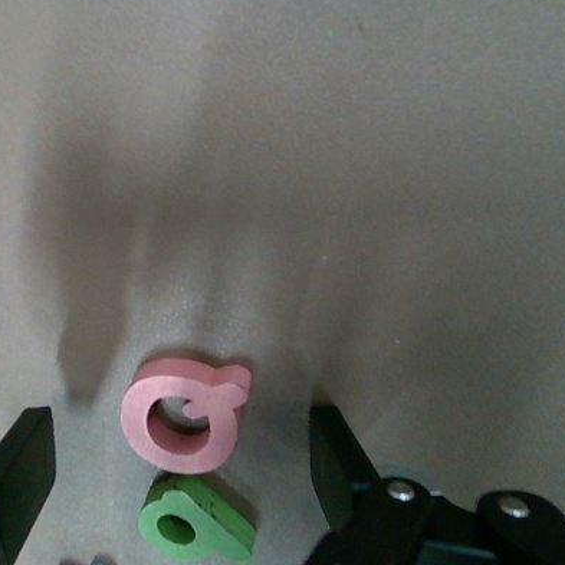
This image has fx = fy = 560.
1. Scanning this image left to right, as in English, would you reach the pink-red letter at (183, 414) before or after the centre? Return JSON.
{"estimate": "before"}
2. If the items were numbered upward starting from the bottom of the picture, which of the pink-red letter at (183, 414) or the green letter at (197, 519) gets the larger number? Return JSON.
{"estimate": "the pink-red letter"}
